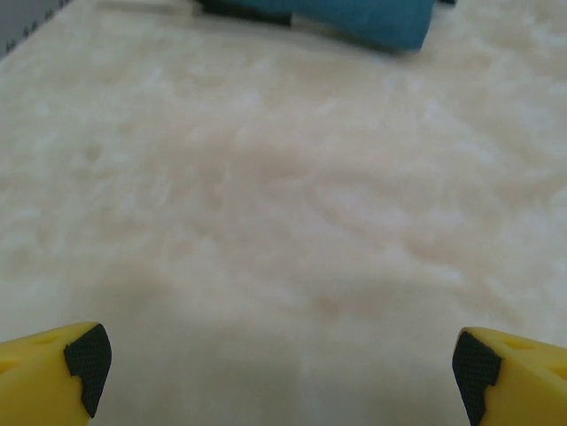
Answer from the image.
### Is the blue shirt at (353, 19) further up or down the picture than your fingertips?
Up

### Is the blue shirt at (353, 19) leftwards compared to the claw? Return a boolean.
False

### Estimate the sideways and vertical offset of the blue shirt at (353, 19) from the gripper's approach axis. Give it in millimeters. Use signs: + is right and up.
48, 88

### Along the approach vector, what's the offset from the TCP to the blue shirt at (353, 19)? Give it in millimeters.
193

